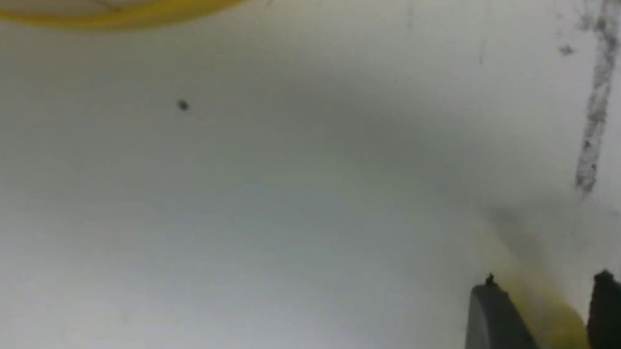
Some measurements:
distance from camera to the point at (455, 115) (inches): 5.5
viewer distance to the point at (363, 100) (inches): 5.7
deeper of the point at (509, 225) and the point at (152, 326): point at (152, 326)
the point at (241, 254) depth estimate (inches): 6.1
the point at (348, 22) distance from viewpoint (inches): 5.7
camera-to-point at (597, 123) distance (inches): 5.2
